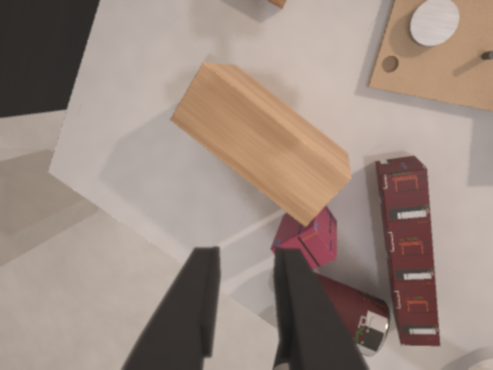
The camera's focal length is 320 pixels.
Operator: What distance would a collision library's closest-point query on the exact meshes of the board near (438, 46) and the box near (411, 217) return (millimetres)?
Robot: 57
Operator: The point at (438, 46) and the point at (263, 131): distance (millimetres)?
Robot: 184
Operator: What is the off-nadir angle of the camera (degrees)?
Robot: 24
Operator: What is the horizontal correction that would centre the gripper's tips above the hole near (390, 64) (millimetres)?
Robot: 93
